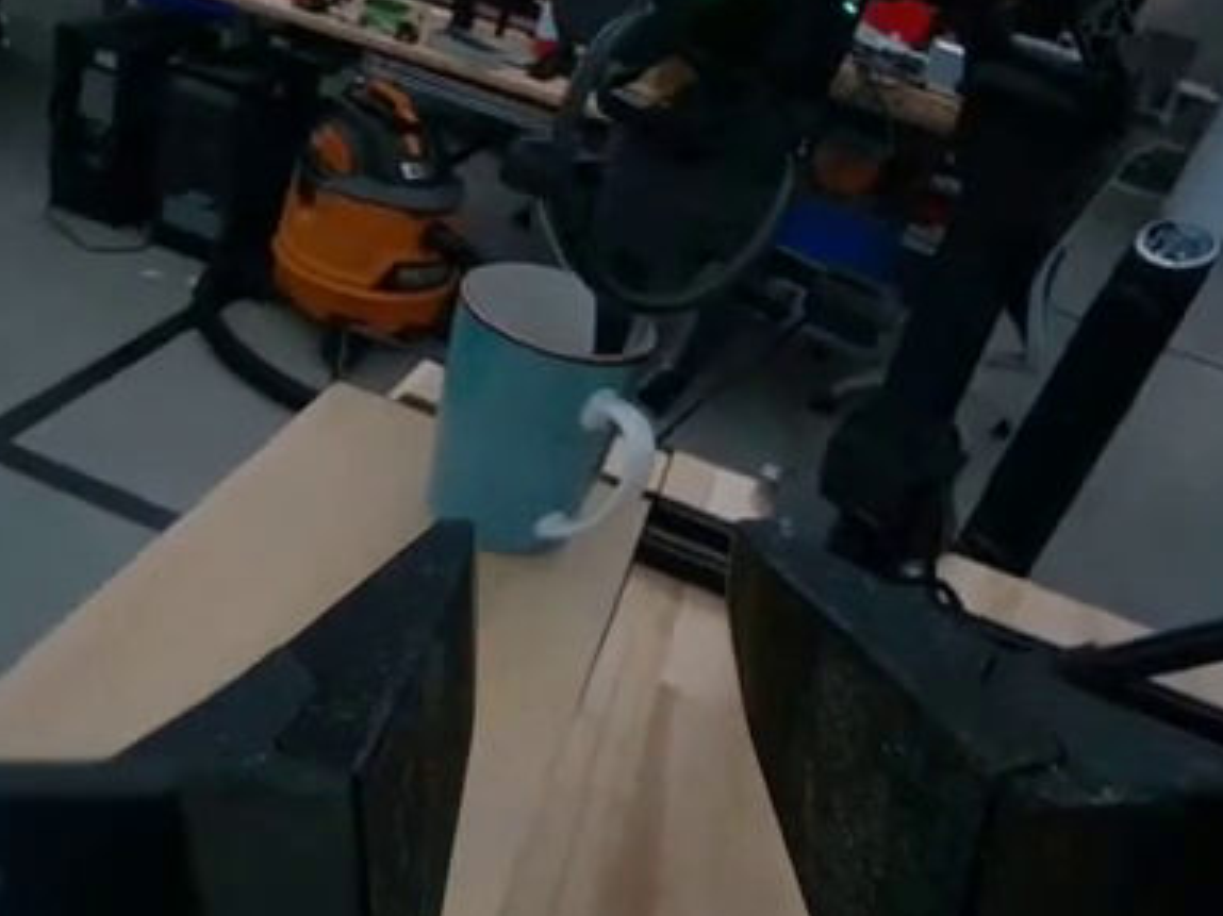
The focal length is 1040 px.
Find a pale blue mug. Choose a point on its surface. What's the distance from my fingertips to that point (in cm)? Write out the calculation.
Where the fingertips would meet: at (623, 576), depth: about 11.0 cm
Pale blue mug: at (528, 410), depth: about 45.2 cm
Forward = object depth - fingertip depth = 45.2 - 11.0 = 34.2 cm
Right of the fingertips: about -1.0 cm
Down from the fingertips: about -1.3 cm
Straight-line distance = sqrt(forward^2 + right^2 + down^2) = sqrt(34.2^2 + (-1.0)^2 + (-1.3)^2) = 34.2 cm
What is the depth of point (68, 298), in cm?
258.8
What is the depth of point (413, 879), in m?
0.074
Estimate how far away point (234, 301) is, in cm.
279.5
